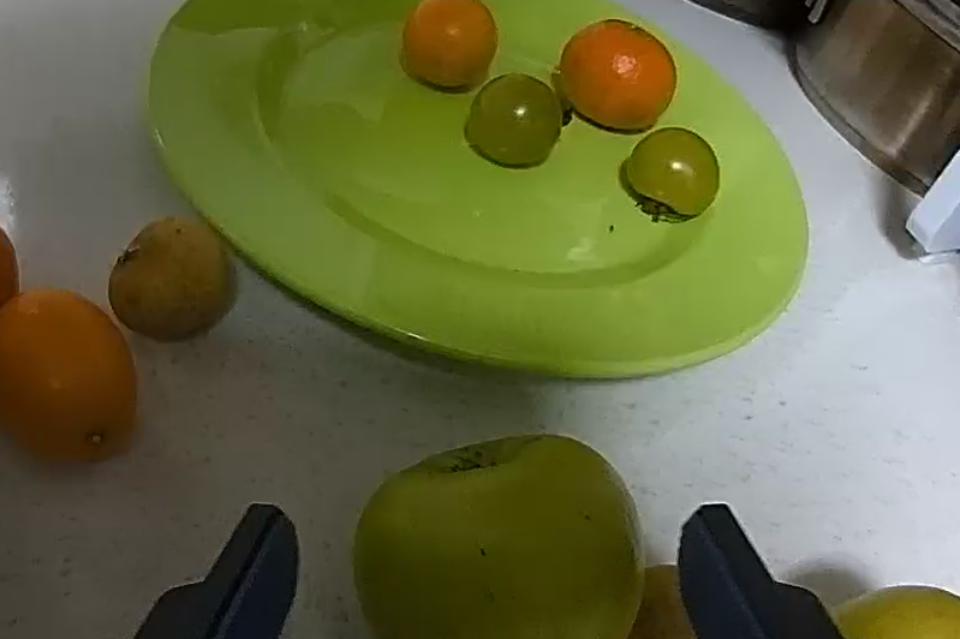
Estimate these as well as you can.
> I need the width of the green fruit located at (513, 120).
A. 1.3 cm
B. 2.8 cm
B
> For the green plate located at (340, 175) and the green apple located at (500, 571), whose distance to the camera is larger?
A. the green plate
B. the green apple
A
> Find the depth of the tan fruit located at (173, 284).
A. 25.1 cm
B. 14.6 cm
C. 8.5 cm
B
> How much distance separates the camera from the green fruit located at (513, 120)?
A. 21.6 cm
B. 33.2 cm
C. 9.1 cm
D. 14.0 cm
A
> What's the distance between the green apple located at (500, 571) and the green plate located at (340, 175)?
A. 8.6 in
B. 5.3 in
B
